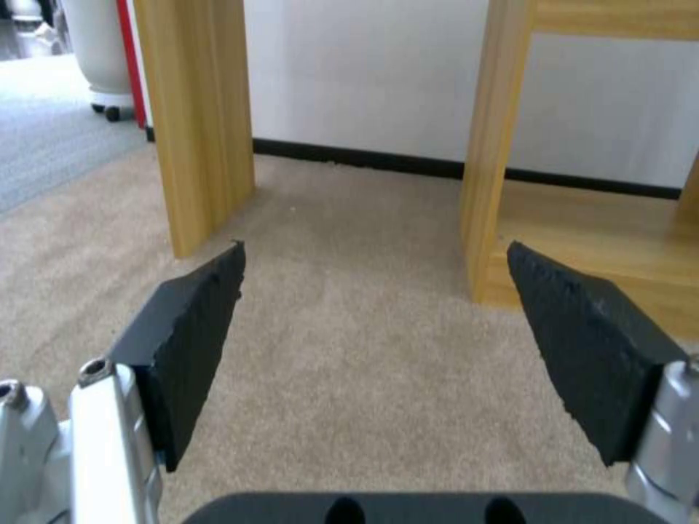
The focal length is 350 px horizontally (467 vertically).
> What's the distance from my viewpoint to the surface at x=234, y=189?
100.3 cm.
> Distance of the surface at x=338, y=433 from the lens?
49.8 cm.
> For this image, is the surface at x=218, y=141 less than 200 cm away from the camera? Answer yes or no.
Yes.
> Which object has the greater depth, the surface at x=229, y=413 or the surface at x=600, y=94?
The surface at x=600, y=94.
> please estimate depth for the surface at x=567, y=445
49.1 cm.
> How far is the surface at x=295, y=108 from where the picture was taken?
128.1 cm.
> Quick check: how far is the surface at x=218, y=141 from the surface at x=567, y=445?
86.3 cm.
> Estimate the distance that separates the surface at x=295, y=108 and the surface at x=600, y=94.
98.6 cm.
